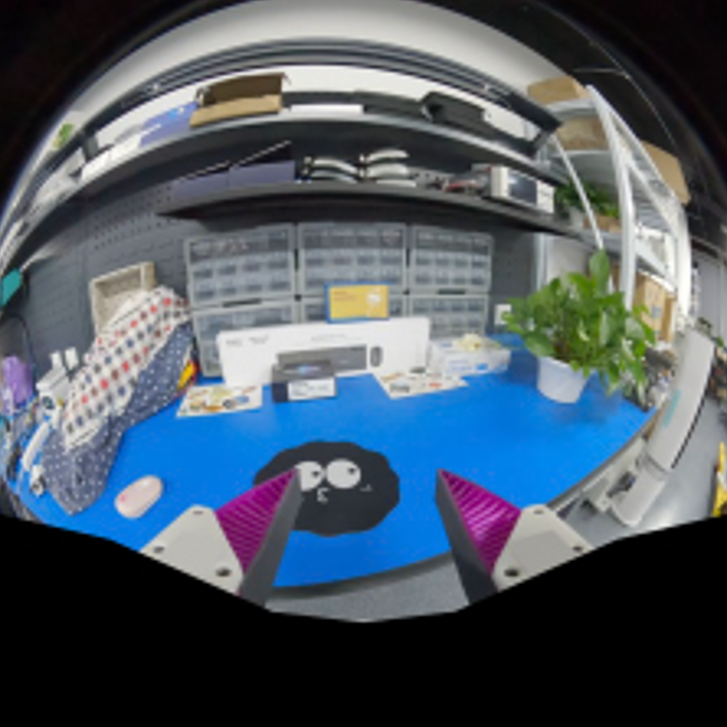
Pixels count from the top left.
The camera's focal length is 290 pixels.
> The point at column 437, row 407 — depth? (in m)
0.603 meters from the camera.
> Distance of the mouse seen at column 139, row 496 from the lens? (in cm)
Looks like 28.9 centimeters.
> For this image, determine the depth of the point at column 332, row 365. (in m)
Close to 0.679 meters.
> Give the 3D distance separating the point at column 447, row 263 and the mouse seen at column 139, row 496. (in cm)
Around 88.9 centimeters.
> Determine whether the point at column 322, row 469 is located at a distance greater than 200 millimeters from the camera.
yes
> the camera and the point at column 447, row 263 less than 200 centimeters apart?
yes
